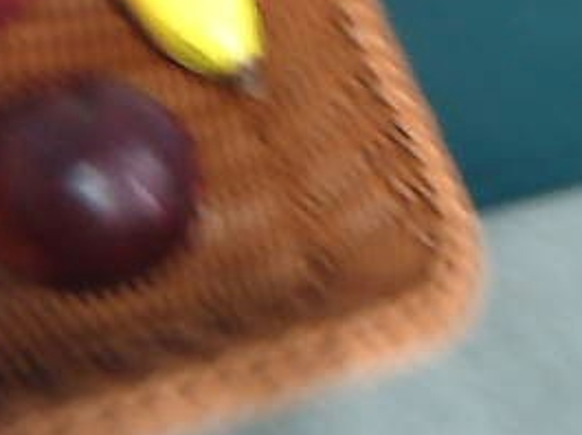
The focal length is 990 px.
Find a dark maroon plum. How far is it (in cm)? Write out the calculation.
Pixel: (84, 179)
Endpoints: (57, 88), (111, 283)
Span in the image = sqrt((111 - 57)^2 + (283 - 88)^2) = 202 px
Real span: about 5.3 cm
Distance = focal length * real span / span in the image = 990 * 5.3 / 202 = 26.0 cm
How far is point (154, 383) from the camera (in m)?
0.253
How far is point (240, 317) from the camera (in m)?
0.324
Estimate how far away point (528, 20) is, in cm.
41.7
